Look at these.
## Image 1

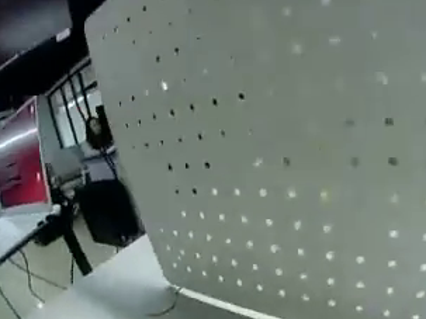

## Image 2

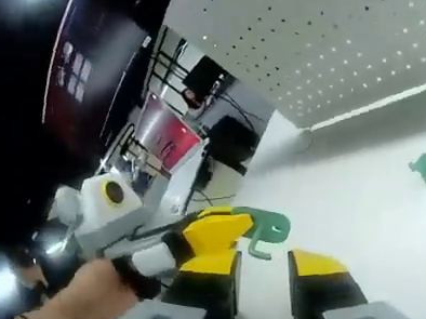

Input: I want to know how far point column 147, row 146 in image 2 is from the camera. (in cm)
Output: 95.9
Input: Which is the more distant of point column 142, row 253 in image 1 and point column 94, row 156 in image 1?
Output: point column 94, row 156 in image 1
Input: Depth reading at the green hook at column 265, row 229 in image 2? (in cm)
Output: 15.9
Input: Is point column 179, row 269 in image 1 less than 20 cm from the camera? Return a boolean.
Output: False
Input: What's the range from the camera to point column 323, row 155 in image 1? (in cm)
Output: 19.2
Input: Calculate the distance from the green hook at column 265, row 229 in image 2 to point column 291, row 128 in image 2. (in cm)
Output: 42.0
